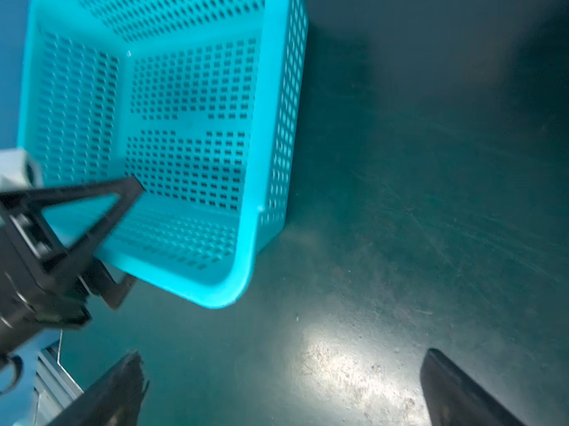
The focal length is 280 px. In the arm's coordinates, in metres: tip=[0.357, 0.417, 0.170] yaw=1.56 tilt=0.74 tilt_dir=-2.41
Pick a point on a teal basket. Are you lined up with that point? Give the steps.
Teal basket: pixel (165, 62)
Going straight down, the gripper lands at: (372, 287)
Gap right in the picture ≈ -0.235 m
Gap up in the picture ≈ 0.233 m
Picture right, in the arm's axes = (cos(yaw), sin(yaw)) = (cos(1.56), sin(1.56)) = (0.011, 1.000)
Picture up, in the arm's axes = (-sin(yaw), cos(yaw)) = (-1.000, 0.011)
Move = gap right · picture right + gap up · picture up = -0.235 · (0.011, 1.000) + 0.233 · (-1.000, 0.011) = (-0.236, -0.232) m
New position = tip + move = (0.357, 0.417) + (-0.236, -0.232) = (0.121, 0.185) m
Distance to move = √((-0.236)² + (-0.232)²) = 0.331 m
Lined up (within 0.02 m)? 0.331 ≥ 0.02, so no
